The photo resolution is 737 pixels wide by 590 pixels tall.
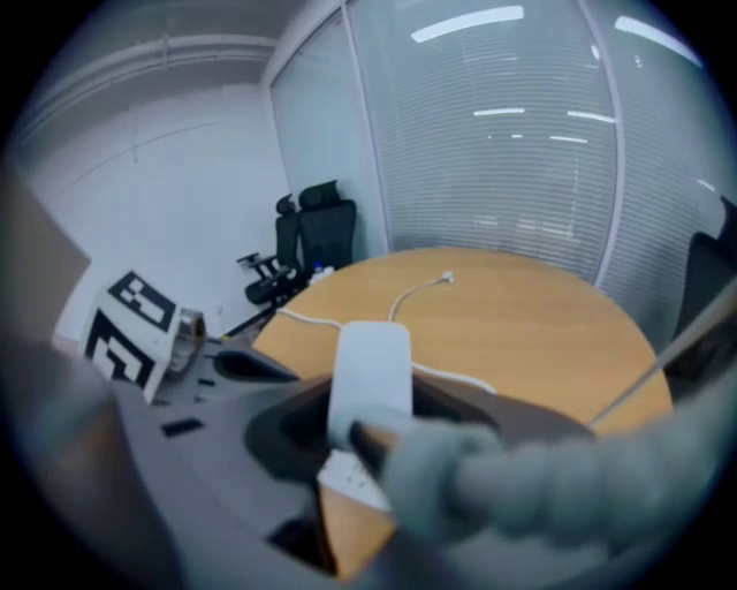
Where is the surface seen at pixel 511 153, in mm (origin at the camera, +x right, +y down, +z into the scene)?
(514, -505, 433)

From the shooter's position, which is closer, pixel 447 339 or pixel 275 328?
pixel 447 339

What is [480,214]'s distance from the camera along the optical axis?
2.092 feet

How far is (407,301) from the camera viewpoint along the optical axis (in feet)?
1.436

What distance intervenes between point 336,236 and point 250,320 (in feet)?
4.679

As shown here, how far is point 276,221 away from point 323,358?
172.9cm

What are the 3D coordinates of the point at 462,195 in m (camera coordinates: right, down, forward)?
(0.390, -0.413, 0.648)

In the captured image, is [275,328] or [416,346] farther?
[275,328]

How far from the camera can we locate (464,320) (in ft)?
1.116

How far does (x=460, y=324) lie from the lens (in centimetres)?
33.6

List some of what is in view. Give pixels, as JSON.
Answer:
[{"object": "strip", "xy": [352, 477]}, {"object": "upright charger", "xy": [372, 375]}]

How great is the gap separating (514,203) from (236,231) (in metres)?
2.074

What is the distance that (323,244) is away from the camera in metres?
1.171

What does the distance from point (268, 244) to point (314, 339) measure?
5.639ft

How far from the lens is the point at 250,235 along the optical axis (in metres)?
1.489

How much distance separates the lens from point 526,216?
1.671 ft

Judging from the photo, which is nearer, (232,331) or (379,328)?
(379,328)

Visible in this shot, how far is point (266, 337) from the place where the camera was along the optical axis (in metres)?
0.385
